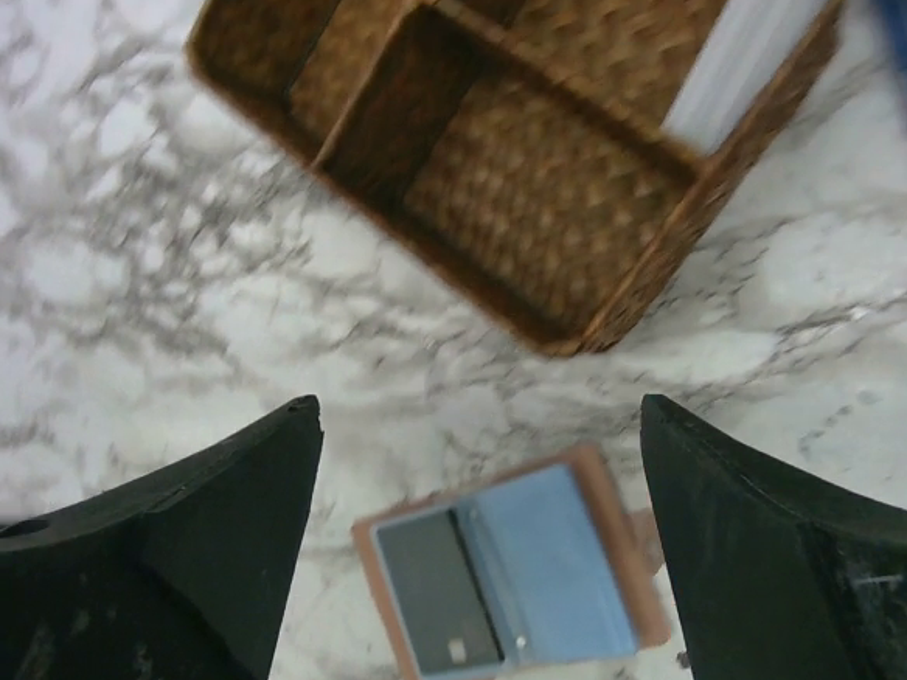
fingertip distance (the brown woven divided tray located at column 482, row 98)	238 mm
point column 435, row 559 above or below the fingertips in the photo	below
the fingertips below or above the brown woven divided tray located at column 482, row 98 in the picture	below
